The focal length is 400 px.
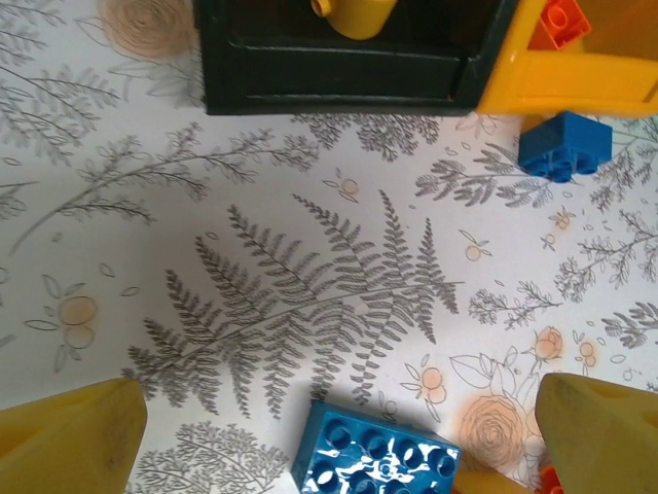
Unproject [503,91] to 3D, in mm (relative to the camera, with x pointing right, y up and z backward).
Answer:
(77, 70, -178)

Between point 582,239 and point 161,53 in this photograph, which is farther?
point 582,239

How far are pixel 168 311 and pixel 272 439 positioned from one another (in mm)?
69

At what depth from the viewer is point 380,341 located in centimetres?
18.7

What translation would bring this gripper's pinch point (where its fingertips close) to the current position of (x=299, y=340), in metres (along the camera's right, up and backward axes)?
(-0.016, -0.006, -0.083)

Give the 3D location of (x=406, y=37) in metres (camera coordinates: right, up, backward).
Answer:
(0.039, 0.110, -0.209)

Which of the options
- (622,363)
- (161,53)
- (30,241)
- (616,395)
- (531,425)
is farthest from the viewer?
(622,363)

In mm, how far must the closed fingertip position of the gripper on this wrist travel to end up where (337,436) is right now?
77

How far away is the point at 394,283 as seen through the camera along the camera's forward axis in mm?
193

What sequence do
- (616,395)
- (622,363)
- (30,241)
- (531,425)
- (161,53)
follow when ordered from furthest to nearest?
(622,363) > (531,425) > (161,53) > (30,241) > (616,395)

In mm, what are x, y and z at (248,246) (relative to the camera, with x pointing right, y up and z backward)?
(-37, 1, -175)

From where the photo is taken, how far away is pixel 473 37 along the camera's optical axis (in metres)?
0.165

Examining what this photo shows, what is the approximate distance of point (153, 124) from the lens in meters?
0.171

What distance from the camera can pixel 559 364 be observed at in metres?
0.214

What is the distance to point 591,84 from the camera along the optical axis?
0.636ft

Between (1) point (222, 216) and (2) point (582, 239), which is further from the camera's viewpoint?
(2) point (582, 239)

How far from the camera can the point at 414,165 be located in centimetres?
20.5

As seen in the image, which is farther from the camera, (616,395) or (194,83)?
(194,83)

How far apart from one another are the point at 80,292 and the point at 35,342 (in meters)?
0.023

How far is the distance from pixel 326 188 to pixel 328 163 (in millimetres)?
13

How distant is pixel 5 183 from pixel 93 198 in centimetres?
3.0

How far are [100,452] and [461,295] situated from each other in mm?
167

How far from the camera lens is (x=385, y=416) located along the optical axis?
183mm

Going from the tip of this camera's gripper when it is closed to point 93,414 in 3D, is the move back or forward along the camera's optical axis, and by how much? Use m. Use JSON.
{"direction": "back", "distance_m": 0.018}

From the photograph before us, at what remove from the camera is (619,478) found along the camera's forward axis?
0.225ft

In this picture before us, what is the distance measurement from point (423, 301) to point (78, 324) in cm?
14.9

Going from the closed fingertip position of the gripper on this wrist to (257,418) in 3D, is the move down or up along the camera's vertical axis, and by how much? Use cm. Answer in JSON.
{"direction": "down", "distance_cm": 3.7}
